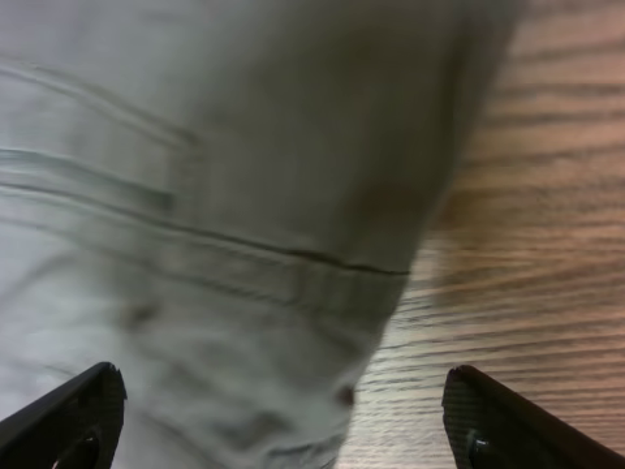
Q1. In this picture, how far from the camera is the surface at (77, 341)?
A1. 12.8 cm

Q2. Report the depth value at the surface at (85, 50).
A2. 9.4 cm

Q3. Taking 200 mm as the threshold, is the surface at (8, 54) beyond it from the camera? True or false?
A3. false

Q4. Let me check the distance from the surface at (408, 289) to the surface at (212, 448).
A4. 8.8 cm

